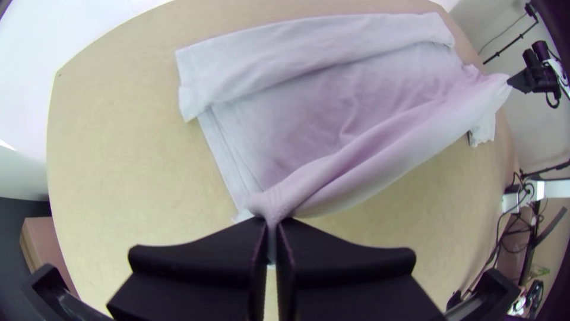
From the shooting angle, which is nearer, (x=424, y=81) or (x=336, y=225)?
(x=336, y=225)

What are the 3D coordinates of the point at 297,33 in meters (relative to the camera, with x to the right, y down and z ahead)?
(0.038, -0.192, 0.259)

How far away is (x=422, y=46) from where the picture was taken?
29.6cm

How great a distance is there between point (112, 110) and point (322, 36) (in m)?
0.325

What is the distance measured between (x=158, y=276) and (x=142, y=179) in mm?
208

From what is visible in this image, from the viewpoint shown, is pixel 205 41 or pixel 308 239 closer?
pixel 308 239

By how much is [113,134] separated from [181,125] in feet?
0.348

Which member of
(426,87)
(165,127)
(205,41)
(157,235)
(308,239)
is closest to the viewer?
(308,239)

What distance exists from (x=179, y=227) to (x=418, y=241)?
31.5 cm

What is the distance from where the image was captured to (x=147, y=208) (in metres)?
0.201

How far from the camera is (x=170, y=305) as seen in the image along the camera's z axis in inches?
1.19

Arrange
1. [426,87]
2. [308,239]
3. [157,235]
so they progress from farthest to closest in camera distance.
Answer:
[426,87], [157,235], [308,239]

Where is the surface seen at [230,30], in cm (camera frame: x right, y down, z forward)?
(-6.0, -19.3, 25.0)

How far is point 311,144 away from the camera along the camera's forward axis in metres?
0.230

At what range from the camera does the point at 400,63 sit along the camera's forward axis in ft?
0.882

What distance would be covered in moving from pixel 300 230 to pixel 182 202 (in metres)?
0.172

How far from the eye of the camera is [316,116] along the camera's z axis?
0.775ft

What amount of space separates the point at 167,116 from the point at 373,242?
295 mm

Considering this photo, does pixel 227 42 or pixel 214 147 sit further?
pixel 227 42

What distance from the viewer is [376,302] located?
0.032 metres

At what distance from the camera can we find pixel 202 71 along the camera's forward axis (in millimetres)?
234

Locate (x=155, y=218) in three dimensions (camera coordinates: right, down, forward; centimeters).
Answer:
(-13.1, 6.3, 20.0)

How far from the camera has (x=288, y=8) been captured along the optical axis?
270mm
